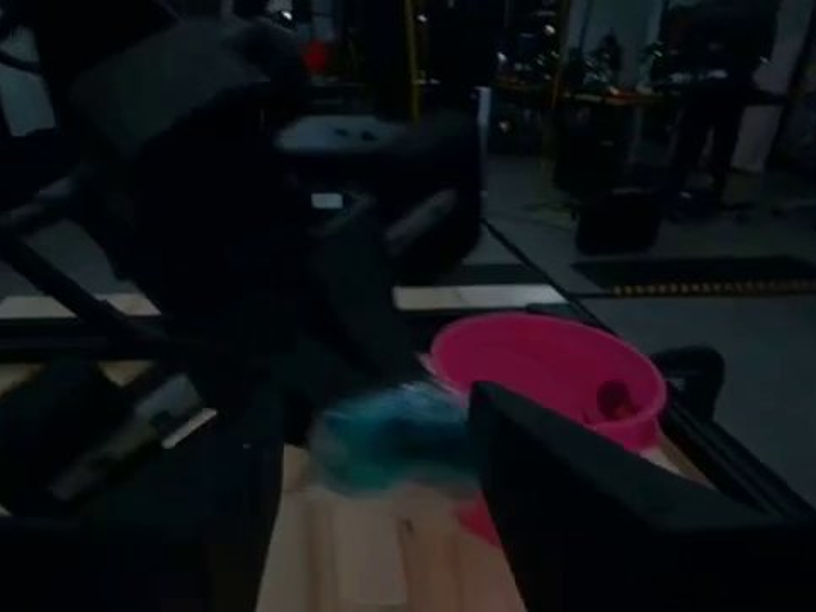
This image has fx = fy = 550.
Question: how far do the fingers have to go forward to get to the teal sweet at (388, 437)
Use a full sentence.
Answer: Only counting the approach direction, the teal sweet at (388, 437) is forward of the fingertip plane by 1.5 centimetres.

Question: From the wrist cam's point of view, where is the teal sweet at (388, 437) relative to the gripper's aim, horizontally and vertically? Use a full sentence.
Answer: You point straight at the teal sweet at (388, 437) after moving 0.3 centimetres to the right and 1.8 centimetres down.

